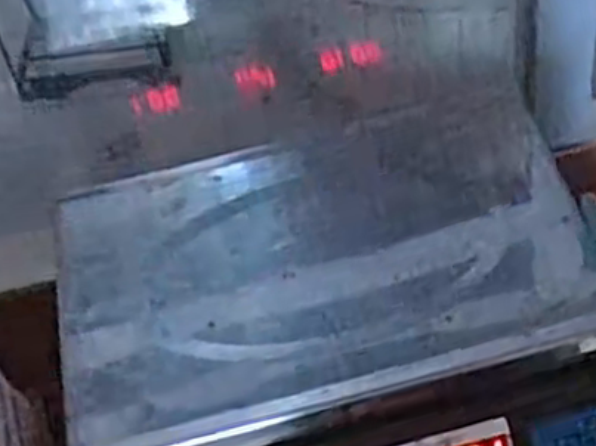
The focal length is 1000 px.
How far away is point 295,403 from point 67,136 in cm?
188.3

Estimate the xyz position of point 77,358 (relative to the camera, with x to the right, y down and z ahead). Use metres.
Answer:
(-0.133, 0.083, 0.622)

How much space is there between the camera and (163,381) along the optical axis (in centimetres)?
60.4

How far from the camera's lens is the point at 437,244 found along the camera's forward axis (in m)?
0.631

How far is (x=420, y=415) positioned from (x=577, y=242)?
0.148 meters

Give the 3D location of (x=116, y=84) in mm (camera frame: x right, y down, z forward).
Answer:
(-365, -277, 2116)

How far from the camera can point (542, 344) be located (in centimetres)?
58.8

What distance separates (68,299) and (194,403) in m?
0.119

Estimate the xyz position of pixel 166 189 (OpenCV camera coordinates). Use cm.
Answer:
(-9.0, -2.2, 71.3)

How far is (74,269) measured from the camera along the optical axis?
0.673m

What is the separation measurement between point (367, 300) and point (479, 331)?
7.3cm

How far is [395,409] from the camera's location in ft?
1.931

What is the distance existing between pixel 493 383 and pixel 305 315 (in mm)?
123

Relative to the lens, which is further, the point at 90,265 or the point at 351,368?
the point at 90,265

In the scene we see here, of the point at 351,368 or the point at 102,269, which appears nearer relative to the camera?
the point at 351,368

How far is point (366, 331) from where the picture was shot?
60.5cm

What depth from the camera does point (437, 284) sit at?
0.612 metres

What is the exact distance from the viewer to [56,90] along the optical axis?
2.168 meters

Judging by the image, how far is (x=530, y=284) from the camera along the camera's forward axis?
1.979ft

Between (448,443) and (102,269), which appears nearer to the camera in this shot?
(448,443)
